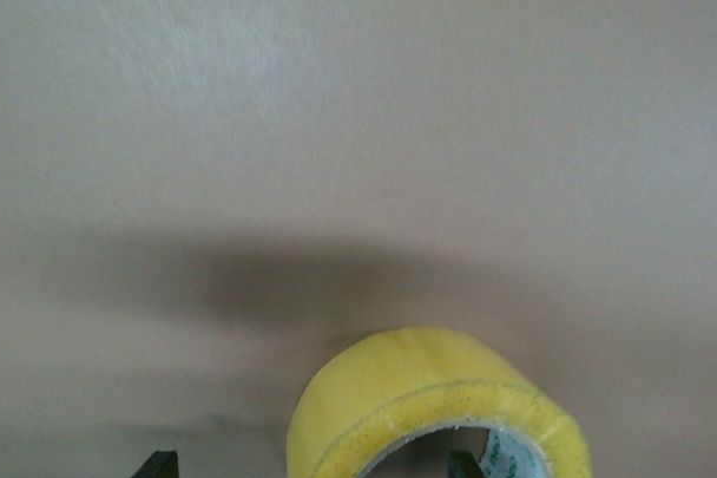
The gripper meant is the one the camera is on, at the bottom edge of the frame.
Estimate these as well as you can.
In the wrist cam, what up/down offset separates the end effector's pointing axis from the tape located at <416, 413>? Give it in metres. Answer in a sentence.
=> According to the wrist camera, the tape located at <416, 413> sits relative to the claw's center line at 0.027 meters up.
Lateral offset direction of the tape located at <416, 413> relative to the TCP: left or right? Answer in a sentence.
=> In the photo, the tape located at <416, 413> is found to the right of the gripper.
